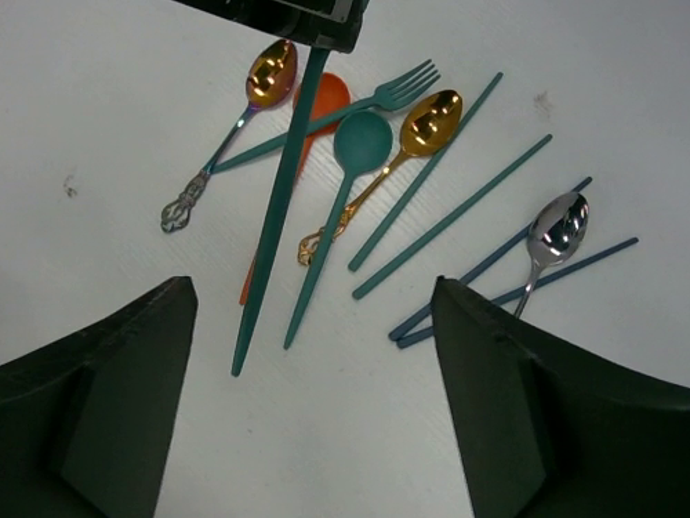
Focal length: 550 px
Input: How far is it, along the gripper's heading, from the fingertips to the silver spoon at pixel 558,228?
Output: approximately 15.1 cm
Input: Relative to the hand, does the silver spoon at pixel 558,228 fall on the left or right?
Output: right
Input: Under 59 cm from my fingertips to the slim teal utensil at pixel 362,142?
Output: yes
